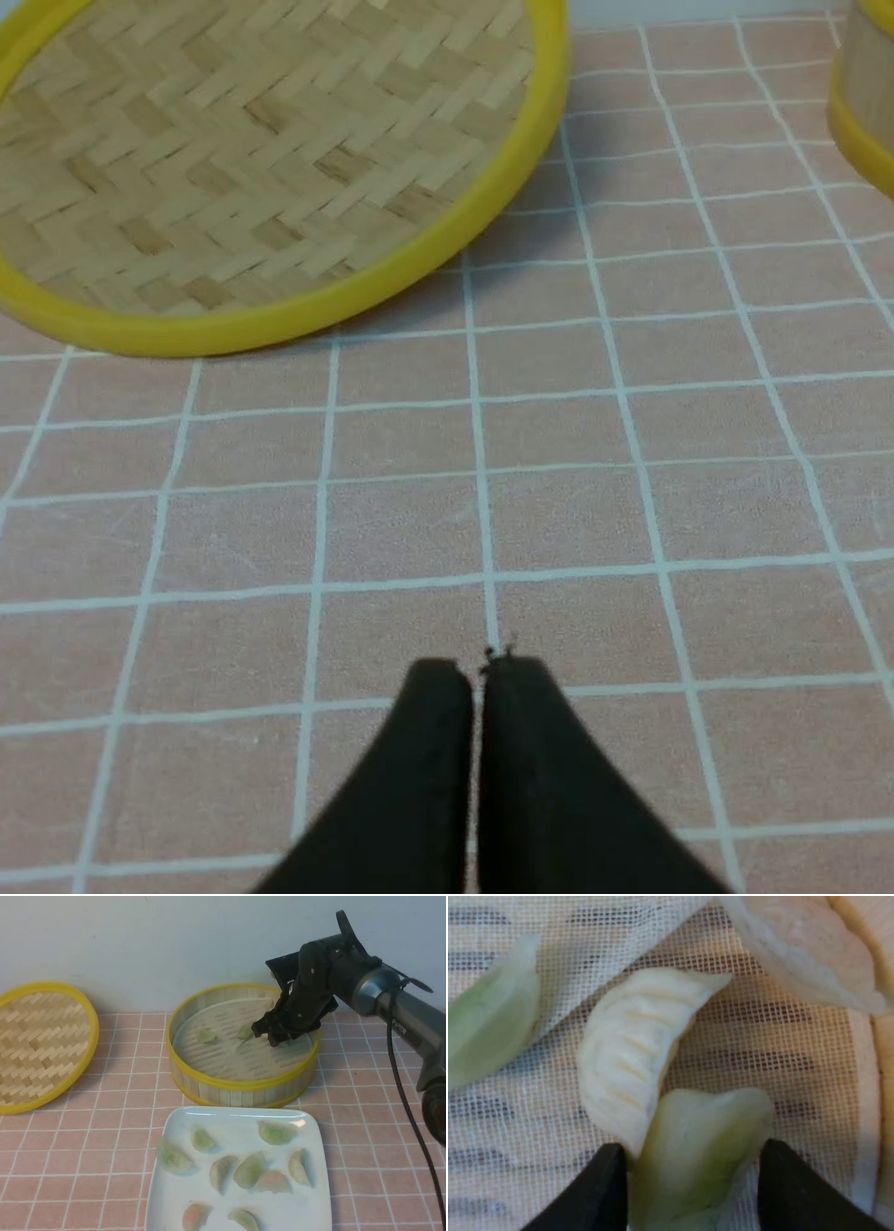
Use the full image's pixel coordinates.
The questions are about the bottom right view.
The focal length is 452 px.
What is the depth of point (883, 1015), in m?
0.125
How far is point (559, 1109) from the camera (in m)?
0.126
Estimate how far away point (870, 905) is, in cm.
11.6
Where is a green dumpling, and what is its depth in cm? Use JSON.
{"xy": [696, 1131], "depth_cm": 10.1}
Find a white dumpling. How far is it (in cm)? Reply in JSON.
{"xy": [631, 1045], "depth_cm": 10.6}
